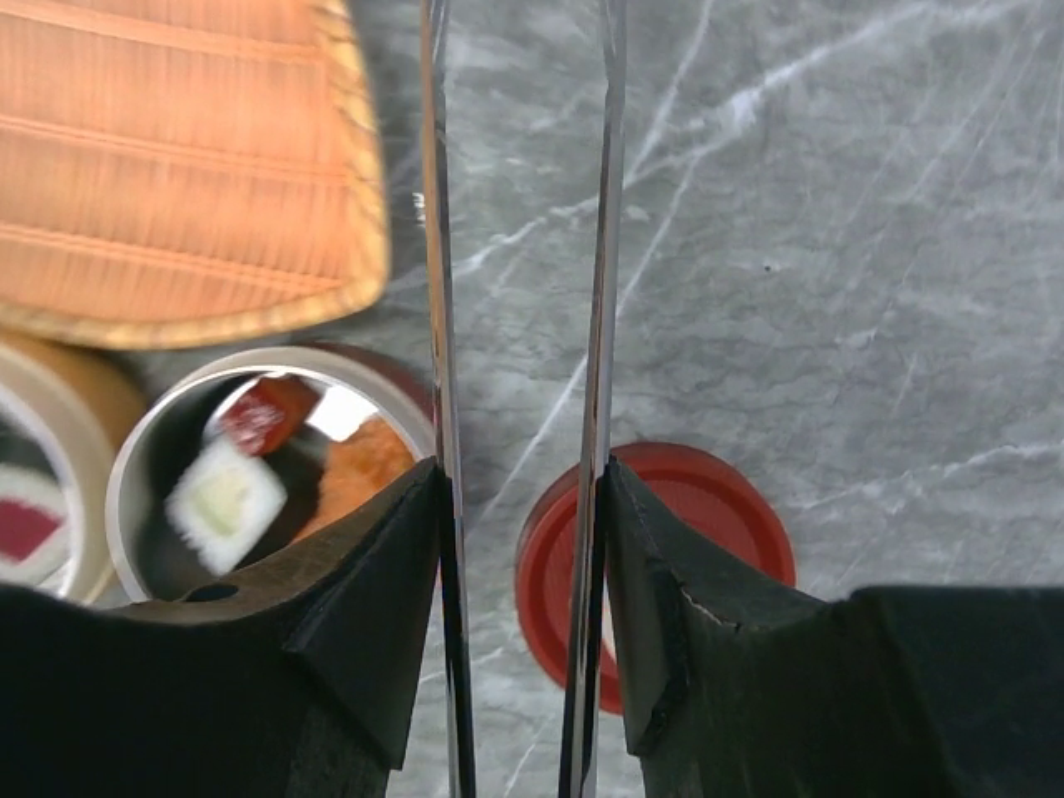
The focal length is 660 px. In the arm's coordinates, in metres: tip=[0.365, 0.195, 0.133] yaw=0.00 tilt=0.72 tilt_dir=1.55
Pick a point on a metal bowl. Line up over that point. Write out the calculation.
Metal bowl: at (157, 566)
Spot straight below the gripper: (529, 394)
Offset right in the image ≈ -0.131 m
Offset up in the image ≈ -0.054 m
Image right, in the arm's axes = (cos(yaw), sin(yaw)) = (cos(0.00), sin(0.00)) = (1.000, 0.000)
Image up, in the arm's axes = (-sin(yaw), cos(yaw)) = (0.000, 1.000)
Move = offset right × image right + offset up × image up = -0.131 × (1.000, 0.000) + (-0.054) × (0.000, 1.000) = (-0.131, -0.054) m
Target = tip + move = (0.365, 0.195) + (-0.131, -0.054) = (0.234, 0.141) m
Length of the move = √((-0.131)² + (-0.054)²) = 0.142 m
Lined up before the move (within 0.02 m)? 0.142 ≥ 0.02, so no
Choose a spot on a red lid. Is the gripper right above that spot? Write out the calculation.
Red lid: at (710, 497)
Spot straight below the gripper: (529, 394)
Offset right in the image ≈ 0.074 m
Offset up in the image ≈ -0.041 m
Image right, in the arm's axes = (cos(yaw), sin(yaw)) = (cos(0.00), sin(0.00)) = (1.000, 0.000)
Image up, in the arm's axes = (-sin(yaw), cos(yaw)) = (0.000, 1.000)
Move = offset right × image right + offset up × image up = 0.074 × (1.000, 0.000) + (-0.041) × (0.000, 1.000) = (0.074, -0.041) m
Target = tip + move = (0.365, 0.195) + (0.074, -0.041) = (0.439, 0.154) m
Length of the move = √(0.074² + (-0.041)²) = 0.085 m
Lined up (within 0.02 m)? 0.085 ≥ 0.02, so no
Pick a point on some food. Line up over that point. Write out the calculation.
Food: at (268, 414)
Spot straight below the gripper: (529, 394)
Offset right in the image ≈ -0.091 m
Offset up in the image ≈ -0.001 m
Image right, in the arm's axes = (cos(yaw), sin(yaw)) = (cos(0.00), sin(0.00)) = (1.000, 0.000)
Image up, in the arm's axes = (-sin(yaw), cos(yaw)) = (0.000, 1.000)
Move = offset right × image right + offset up × image up = -0.091 × (1.000, 0.000) + (-0.001) × (0.000, 1.000) = (-0.091, -0.001) m
Target = tip + move = (0.365, 0.195) + (-0.091, -0.001) = (0.274, 0.194) m
Length of the move = √((-0.091)² + (-0.001)²) = 0.091 m
Lined up before the move (within 0.02 m)? 0.091 ≥ 0.02, so no
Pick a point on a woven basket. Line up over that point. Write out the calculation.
Woven basket: at (193, 173)
Spot straight below the gripper: (529, 394)
Offset right in the image ≈ -0.123 m
Offset up in the image ≈ 0.085 m
Image right, in the arm's axes = (cos(yaw), sin(yaw)) = (cos(0.00), sin(0.00)) = (1.000, 0.000)
Image up, in the arm's axes = (-sin(yaw), cos(yaw)) = (0.000, 1.000)
Move = offset right × image right + offset up × image up = -0.123 × (1.000, 0.000) + 0.085 × (0.000, 1.000) = (-0.123, 0.085) m
Target = tip + move = (0.365, 0.195) + (-0.123, 0.085) = (0.242, 0.280) m
Length of the move = √((-0.123)² + 0.085²) = 0.150 m
Lined up before the move (within 0.02 m)? 0.150 ≥ 0.02, so no
